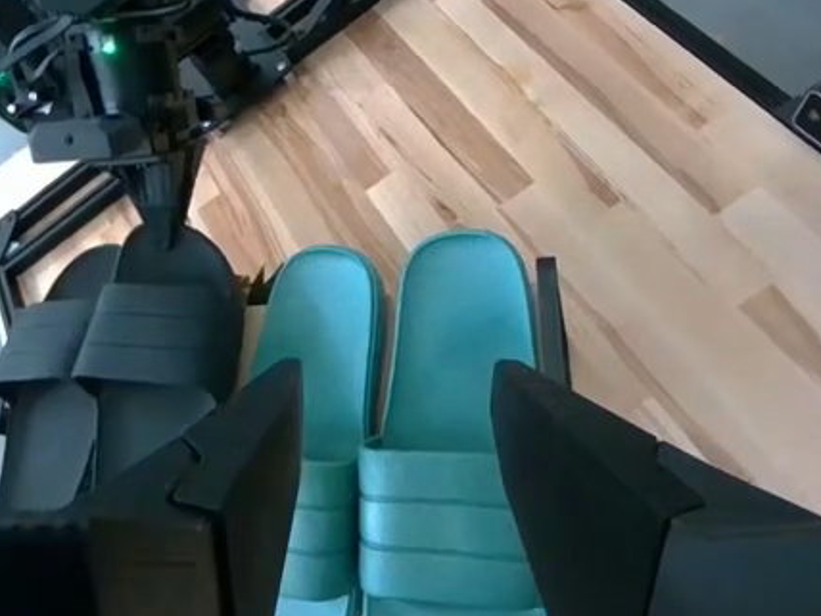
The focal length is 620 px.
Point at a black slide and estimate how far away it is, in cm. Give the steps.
Location: (164, 342)
Edges: (84, 347), (236, 368)
Size in the image = √((236 - 84)² + (368 - 347)²) = 153 px
True size ≈ 10.2 cm
Distance from the camera = focal length × true size / size in the image = 620 × 10.2 / 153 = 41.3 cm
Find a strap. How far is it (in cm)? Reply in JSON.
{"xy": [440, 549], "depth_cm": 30.9}
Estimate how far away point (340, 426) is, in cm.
36.6
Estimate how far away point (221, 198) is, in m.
0.694
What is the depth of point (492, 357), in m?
0.348
